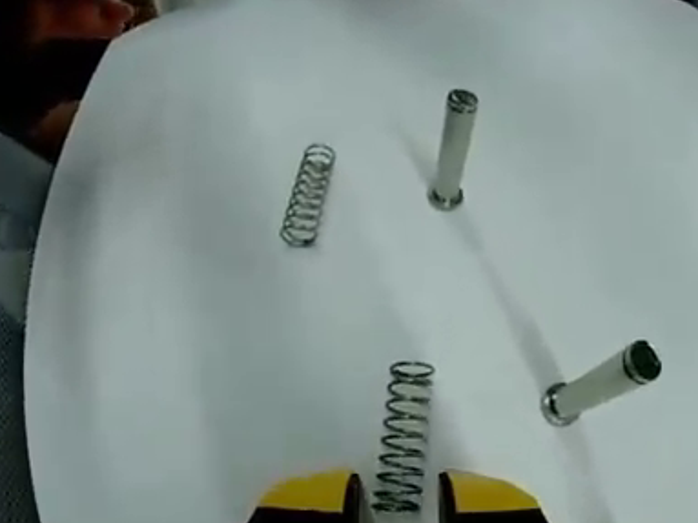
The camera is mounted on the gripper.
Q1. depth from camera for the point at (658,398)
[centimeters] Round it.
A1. Looks like 12 cm.

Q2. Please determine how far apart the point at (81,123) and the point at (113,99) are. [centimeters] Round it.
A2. ~4 cm

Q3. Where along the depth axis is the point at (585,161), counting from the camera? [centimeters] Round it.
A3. It's 19 cm away.

